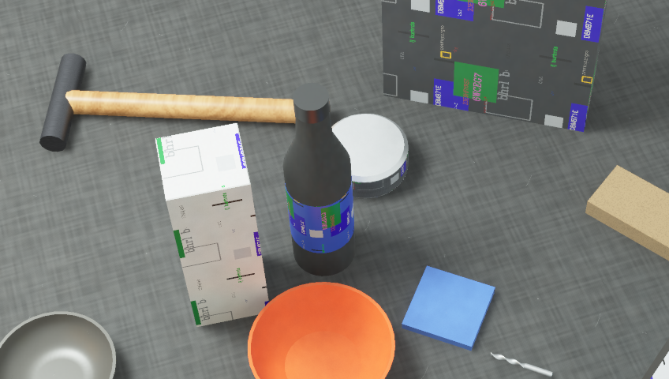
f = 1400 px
Q: Along the viewing direction, how far away is the hammer @ (145,105)? No need to be exact.
A: About 1.4 m.
Q: Let me know whether the bottle @ (319,187) exceeds 0.03 m in width. Answer yes or no.
A: Yes.
Q: So how far is the hammer @ (145,105) from the tile @ (448,308)? No need to be exact.
A: About 0.4 m.
Q: What's the range from the camera to the tile @ (448,308)? No need to be exact.
A: About 1.3 m.
Q: Determine whether the tile @ (448,308) is narrower than 0.095 m. Answer yes or no.
A: Yes.
